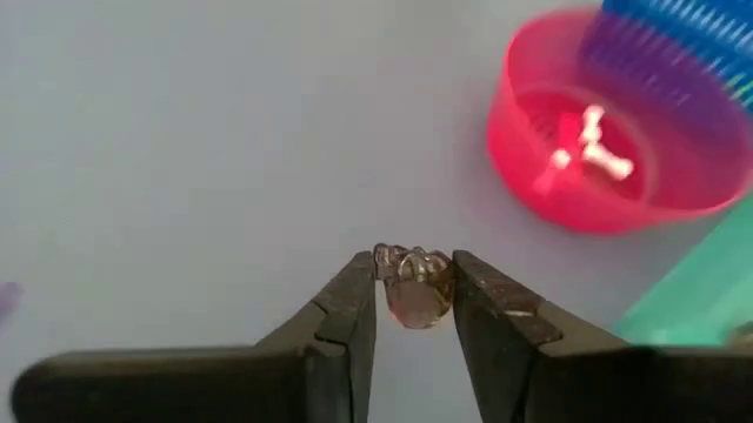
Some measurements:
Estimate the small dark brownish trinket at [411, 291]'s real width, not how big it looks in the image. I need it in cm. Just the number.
1.7

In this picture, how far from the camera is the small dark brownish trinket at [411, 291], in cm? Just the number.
9.5

